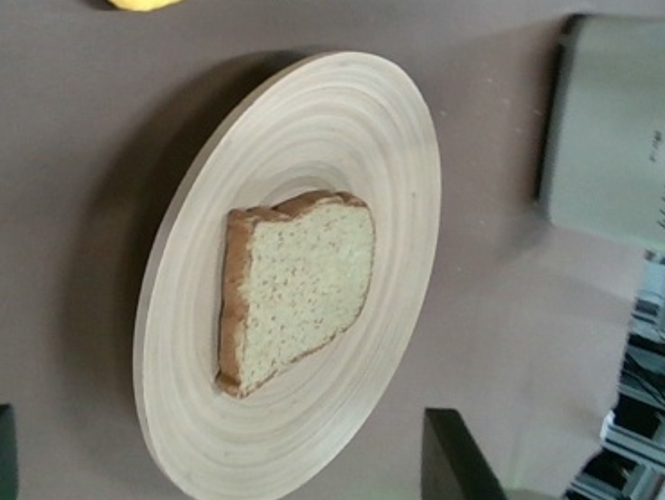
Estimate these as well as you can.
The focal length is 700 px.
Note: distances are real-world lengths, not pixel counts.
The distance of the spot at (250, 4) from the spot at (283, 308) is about 0.188 meters.
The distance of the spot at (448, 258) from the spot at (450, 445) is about 0.576 meters.
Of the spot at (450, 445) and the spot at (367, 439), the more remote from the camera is the spot at (367, 439).
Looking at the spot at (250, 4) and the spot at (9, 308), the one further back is the spot at (250, 4).
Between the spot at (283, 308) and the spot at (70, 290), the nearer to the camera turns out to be the spot at (70, 290).
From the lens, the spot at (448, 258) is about 0.707 meters away.
